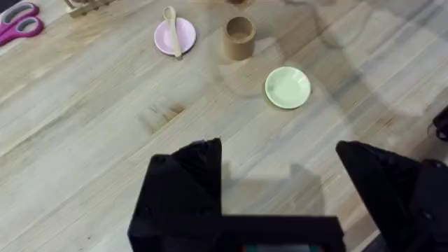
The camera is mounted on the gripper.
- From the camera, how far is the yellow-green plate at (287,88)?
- 45.7 centimetres.
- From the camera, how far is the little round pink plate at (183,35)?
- 48.8 centimetres.
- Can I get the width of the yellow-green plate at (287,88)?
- 8.2 centimetres.
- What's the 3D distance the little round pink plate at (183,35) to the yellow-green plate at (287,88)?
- 22.1 centimetres.
